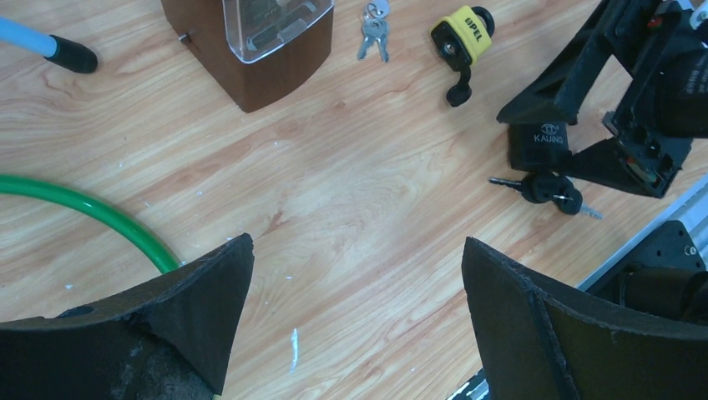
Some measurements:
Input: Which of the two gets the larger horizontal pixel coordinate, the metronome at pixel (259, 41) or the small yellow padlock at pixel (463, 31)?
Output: The small yellow padlock.
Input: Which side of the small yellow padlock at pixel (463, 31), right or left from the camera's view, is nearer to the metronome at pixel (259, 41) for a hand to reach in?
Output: Left.
